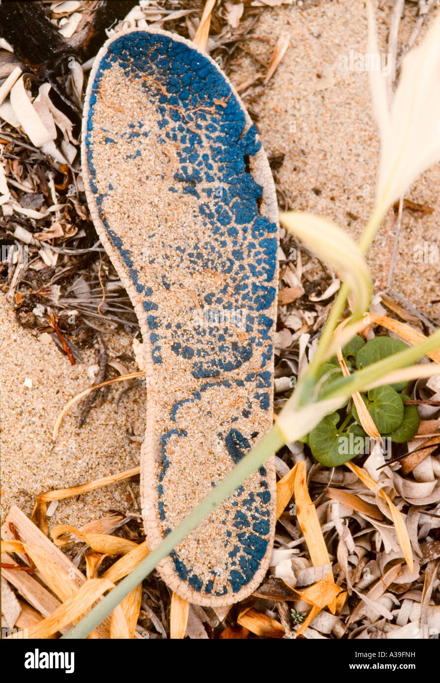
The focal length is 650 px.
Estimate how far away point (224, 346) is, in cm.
31.4
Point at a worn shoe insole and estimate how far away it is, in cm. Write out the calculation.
Location: (192, 292)
Edge pixels: (160, 33), (229, 603)
Size in the image = sqrt((229 - 160)^2 + (603 - 33)^2) = 574 px
Actual size ≈ 27.6 cm
Depth = focal length * actual size / size in the image = 650 * 27.6 / 574 = 31.3 cm
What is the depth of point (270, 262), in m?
0.318
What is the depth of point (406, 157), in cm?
19.2
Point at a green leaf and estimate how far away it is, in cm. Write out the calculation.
Location: (336, 442)
Edge pixels: (308, 442), (365, 441)
Size in the image = sqrt((365 - 308)^2 + (442 - 441)^2) = 57 px
Actual size ≈ 2.6 cm
Depth = focal length * actual size / size in the image = 650 * 2.6 / 57 = 29.6 cm
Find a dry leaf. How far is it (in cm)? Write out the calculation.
Location: (178, 616)
Edge pixels: (178, 639), (179, 595)
Size in the image = sqrt((179 - 178)^2 + (639 - 595)^2) = 44 px
Actual size ≈ 2.0 cm
Depth = focal length * actual size / size in the image = 650 * 2.0 / 44 = 29.5 cm
